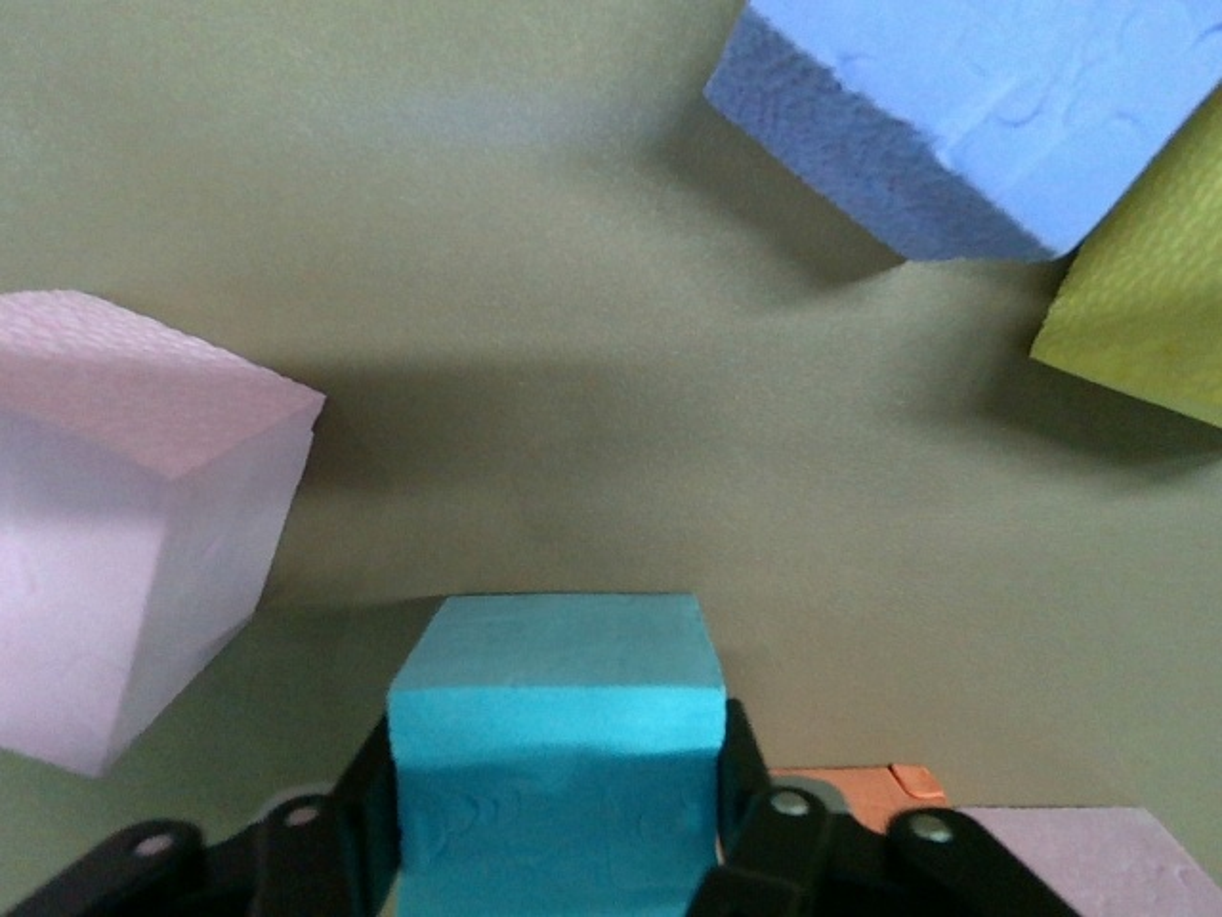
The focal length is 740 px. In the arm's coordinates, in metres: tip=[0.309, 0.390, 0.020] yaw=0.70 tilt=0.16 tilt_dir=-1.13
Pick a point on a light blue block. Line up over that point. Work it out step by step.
Light blue block: pixel (554, 755)
Spot straight below the gripper: (566, 730)
Offset right in the picture ~ 0.001 m
Offset up in the picture ~ 0.016 m (measured in the arm's xy plane; from this camera angle, the point appears below the landing spot)
Picture right, in the arm's axes = (cos(yaw), sin(yaw)) = (cos(0.70), sin(0.70)) = (0.765, 0.644)
Picture up, in the arm's axes = (-sin(yaw), cos(yaw)) = (-0.644, 0.765)
Move = offset right * picture right + offset up * picture up = 0.001 * (0.765, 0.644) + 0.016 * (-0.644, 0.765) = (-0.010, 0.013) m
Goal = tip + move = (0.309, 0.390) + (-0.010, 0.013) = (0.299, 0.403) m
Length of the move = sqrt((-0.010)**2 + 0.013**2) = 0.016 m
Already lined up (within 0.02 m)? 0.016 < 0.02, so yes
